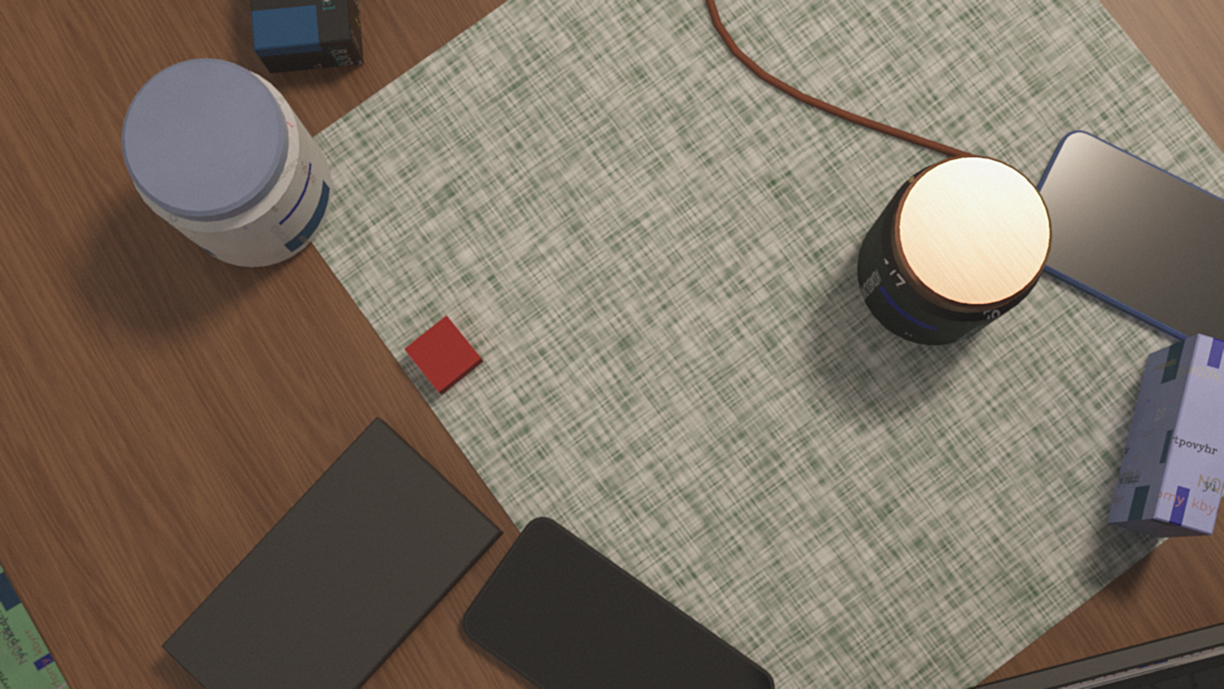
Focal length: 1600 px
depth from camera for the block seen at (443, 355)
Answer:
78.3 cm.
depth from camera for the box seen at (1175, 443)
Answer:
71.9 cm.
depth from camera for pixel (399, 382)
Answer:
79.7 cm.
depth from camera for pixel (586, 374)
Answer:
79.6 cm.
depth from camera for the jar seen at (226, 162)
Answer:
70.0 cm.
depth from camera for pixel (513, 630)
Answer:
77.1 cm.
